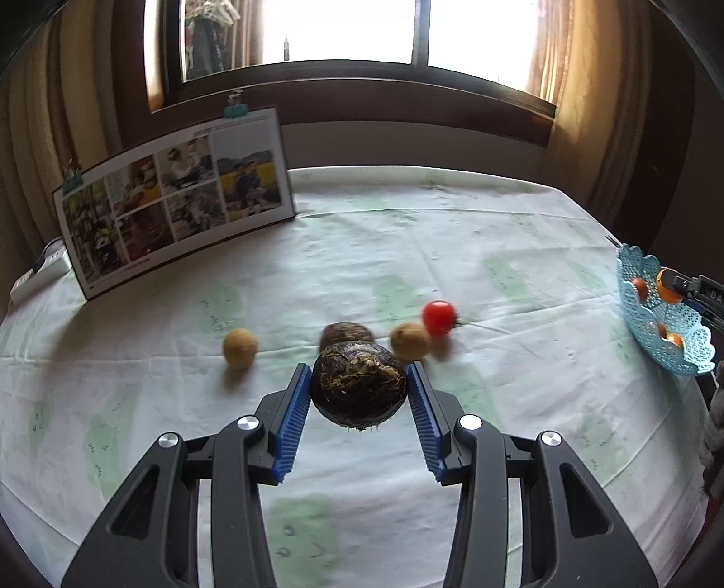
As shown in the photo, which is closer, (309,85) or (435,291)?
(435,291)

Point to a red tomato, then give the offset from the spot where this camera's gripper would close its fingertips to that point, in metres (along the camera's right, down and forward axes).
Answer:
(438, 317), offset (0.058, -0.021, 0.066)

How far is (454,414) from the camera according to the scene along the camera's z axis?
0.079 m

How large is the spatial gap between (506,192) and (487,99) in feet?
1.352

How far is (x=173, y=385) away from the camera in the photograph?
0.164m

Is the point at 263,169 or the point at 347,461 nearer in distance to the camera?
the point at 347,461

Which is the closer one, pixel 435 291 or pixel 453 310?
pixel 453 310

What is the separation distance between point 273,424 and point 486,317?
200 millimetres

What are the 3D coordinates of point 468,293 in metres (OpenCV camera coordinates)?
(0.100, -0.005, 0.241)

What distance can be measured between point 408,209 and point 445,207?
5.7cm

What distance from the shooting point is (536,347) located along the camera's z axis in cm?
19.7

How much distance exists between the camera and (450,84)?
2.000 feet

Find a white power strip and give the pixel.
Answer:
[44,272]

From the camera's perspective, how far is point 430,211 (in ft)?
1.130

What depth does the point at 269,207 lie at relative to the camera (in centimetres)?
30.2

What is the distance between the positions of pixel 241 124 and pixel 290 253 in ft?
0.525

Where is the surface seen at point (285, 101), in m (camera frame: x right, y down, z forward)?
(-0.172, -0.462, 0.516)

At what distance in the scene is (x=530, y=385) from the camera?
0.173 m

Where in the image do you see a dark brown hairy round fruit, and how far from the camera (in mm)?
(357, 391), 102 mm

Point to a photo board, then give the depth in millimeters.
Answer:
[176,199], 240 millimeters

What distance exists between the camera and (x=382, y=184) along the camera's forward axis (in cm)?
39.1
